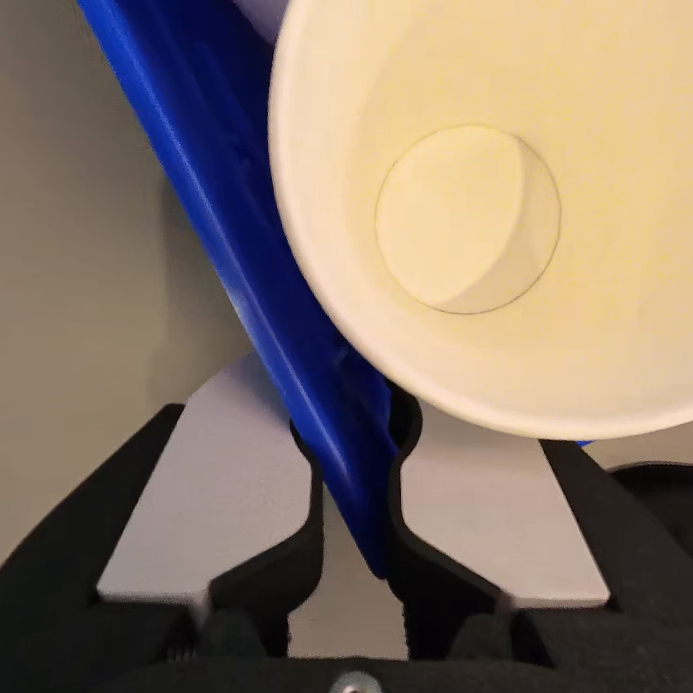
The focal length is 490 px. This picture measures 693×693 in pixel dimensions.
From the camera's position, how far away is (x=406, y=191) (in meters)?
0.152

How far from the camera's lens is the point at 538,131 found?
13.2 centimetres

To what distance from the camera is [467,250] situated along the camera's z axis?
15.1 cm

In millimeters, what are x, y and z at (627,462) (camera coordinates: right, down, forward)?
(103, 43, 176)

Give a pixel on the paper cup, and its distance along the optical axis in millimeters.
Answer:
(607, 99), 107 millimeters

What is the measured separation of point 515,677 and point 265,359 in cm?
6.0

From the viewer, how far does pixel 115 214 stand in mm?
194

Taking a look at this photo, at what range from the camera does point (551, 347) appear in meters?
0.099

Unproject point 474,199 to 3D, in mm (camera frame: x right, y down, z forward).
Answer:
(39, -44, 148)

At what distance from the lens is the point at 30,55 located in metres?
0.193

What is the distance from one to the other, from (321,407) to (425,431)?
20 millimetres

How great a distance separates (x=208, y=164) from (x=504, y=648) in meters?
0.094

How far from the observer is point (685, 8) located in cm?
8.5

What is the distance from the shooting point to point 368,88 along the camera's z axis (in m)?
0.102

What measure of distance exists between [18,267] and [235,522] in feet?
0.589
